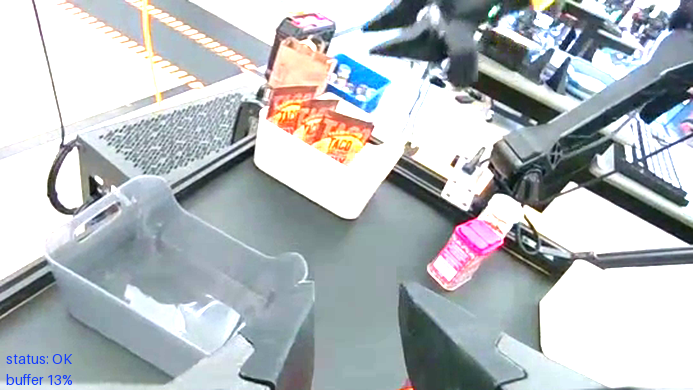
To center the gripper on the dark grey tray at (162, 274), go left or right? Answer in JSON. {"value": "left"}
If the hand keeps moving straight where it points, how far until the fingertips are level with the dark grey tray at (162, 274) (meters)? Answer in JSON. {"value_m": 0.301}
